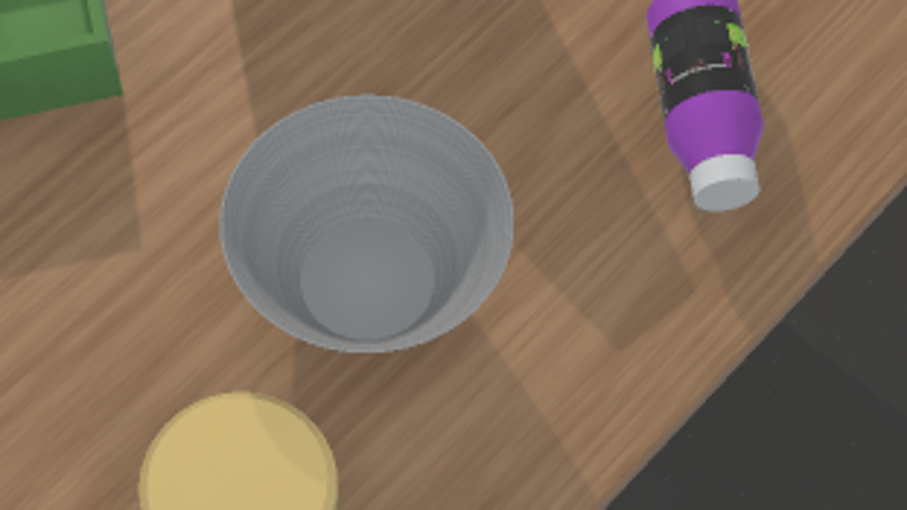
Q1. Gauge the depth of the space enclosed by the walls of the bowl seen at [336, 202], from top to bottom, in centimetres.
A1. 5.8cm

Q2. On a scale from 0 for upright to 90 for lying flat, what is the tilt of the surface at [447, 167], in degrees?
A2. 28 degrees

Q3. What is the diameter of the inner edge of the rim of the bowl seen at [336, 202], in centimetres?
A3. 12.7cm

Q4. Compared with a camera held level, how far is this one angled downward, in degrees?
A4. 62 degrees

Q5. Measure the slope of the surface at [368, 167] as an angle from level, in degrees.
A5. 61 degrees

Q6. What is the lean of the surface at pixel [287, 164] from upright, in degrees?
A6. 28 degrees

